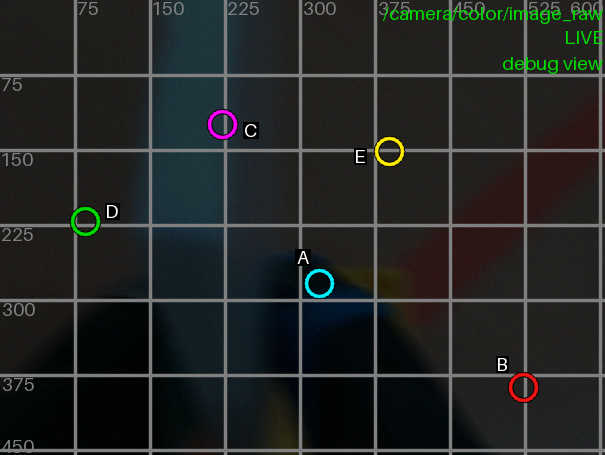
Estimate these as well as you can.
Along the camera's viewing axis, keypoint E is 24.9 centimeters out.
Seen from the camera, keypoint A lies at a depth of 10.9 centimeters.
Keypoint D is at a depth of 22.0 centimeters.
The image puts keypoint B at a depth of 20.4 centimeters.
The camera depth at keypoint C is 6.5 centimeters.
